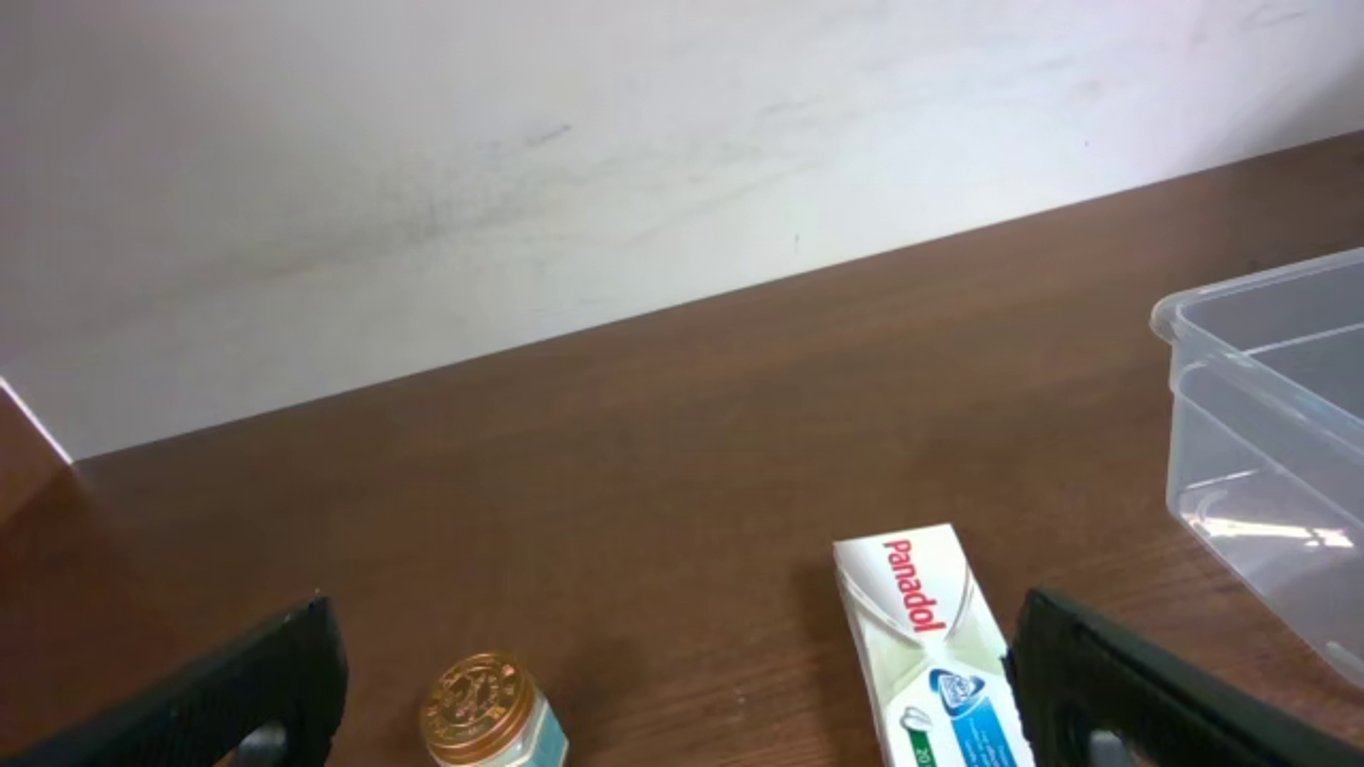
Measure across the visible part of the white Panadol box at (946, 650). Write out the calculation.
Real size: about 5.1 cm
Edges: (862, 672), (1003, 636)
Apparent size = sqrt((1003 - 862)^2 + (672 - 636)^2) = 146 px
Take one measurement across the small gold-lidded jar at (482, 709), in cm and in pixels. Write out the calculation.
Real size: about 4.5 cm
Edges: (420, 709), (550, 709)
Apparent size = 550 - 420 = 130 px
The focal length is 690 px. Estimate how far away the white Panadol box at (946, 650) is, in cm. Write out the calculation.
Depth = focal length * real size / apparent size = 690 * 5.1 / 146 = 24.1 cm
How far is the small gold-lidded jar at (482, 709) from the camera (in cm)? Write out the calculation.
Depth = focal length * real size / apparent size = 690 * 4.5 / 130 = 23.9 cm
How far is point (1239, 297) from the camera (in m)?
0.268
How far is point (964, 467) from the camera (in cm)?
36.3
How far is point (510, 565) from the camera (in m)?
0.381
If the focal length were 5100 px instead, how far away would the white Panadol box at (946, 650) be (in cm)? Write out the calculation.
Depth = focal length * real size / apparent size = 5100 * 5.1 / 146 = 178.2 cm
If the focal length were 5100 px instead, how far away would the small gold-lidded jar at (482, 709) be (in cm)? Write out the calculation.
Depth = focal length * real size / apparent size = 5100 * 4.5 / 130 = 176.5 cm
